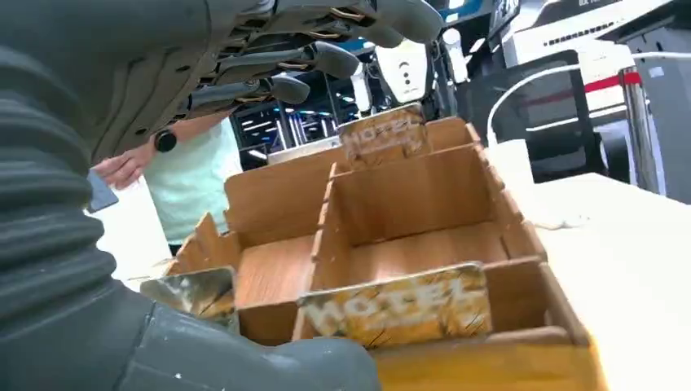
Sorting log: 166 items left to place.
Operator: The surface at column 284, row 185 closer than the surface at column 644, row 40?
Robot: Yes.
Operator: Pick the farther one: the surface at column 421, row 67 or the surface at column 634, row 120.
Robot: The surface at column 421, row 67.
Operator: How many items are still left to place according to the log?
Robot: 166 items
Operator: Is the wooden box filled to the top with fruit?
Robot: No, there is no fruit in the wooden box.
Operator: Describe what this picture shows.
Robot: A dark robotic hand reaches over a divided wooden box with printed cards on it, on a white table, with a person and some equipment in the background.
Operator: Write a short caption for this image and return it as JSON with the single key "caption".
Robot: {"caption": "A robotic hand above a wooden box with compartments"}
Operator: Of the two, the card printed HOTEL located at column 397, row 311 and the surface at column 368, row 98, which is closest to the camera?
Robot: The card printed HOTEL located at column 397, row 311.
Operator: What's the distance from my viewpoint to the surface at column 494, row 343?
Robot: Approximately 0.110 metres.
